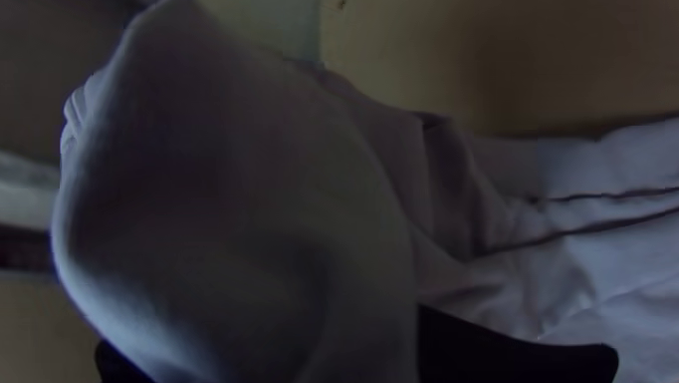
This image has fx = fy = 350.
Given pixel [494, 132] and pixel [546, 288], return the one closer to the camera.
Pixel [546, 288]
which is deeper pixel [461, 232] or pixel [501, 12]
Pixel [501, 12]
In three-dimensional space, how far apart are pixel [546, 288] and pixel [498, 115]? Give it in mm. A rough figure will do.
~133 millimeters
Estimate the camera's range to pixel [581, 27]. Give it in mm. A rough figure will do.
~217 millimeters
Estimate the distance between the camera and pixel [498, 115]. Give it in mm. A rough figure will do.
~234 millimeters
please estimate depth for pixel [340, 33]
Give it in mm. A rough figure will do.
~310 millimeters
